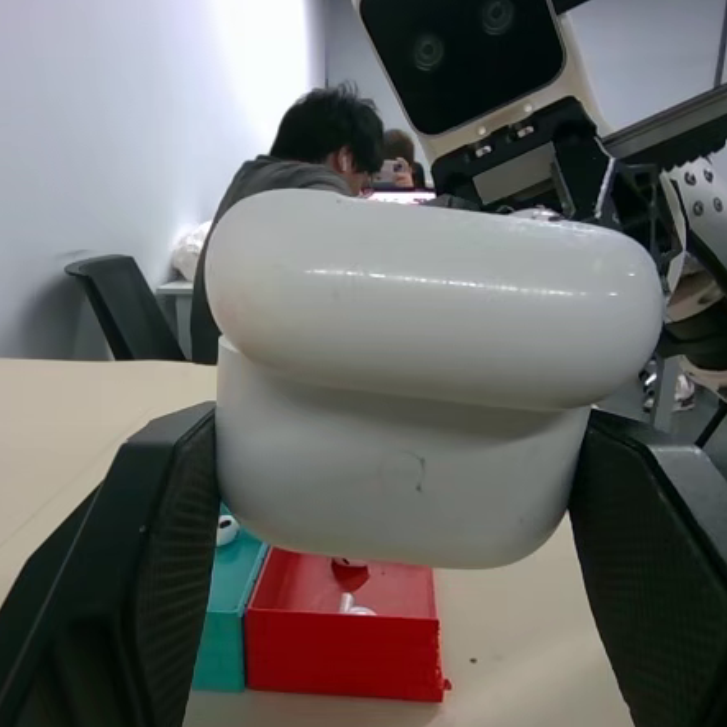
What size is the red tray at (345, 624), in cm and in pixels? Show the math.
Real size ≈ 7.1 cm
Edges: (247, 618), (438, 631)
Size in pixels = √((438 − 247)² + (631 − 618)²) = 191 px
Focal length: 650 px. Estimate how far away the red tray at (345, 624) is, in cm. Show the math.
Depth = focal length × real size ÷ size in pixels = 650 × 7.1 ÷ 191 = 24.2 cm
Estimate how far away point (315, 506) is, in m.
0.088
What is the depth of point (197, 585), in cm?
8.1
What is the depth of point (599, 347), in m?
0.074
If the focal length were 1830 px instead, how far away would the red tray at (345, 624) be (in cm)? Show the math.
Depth = focal length × real size ÷ size in pixels = 1830 × 7.1 ÷ 191 = 68.0 cm
